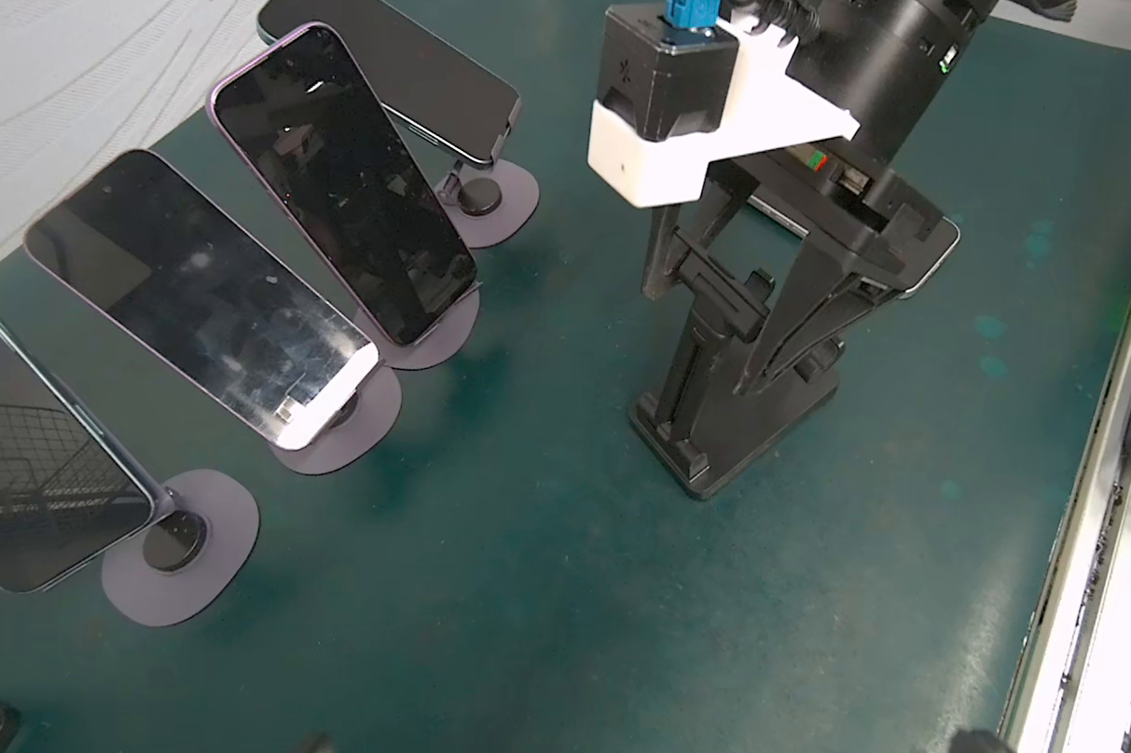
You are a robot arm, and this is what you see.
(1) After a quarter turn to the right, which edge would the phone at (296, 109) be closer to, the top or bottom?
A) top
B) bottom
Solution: A
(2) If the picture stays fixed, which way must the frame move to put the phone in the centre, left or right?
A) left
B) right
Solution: A
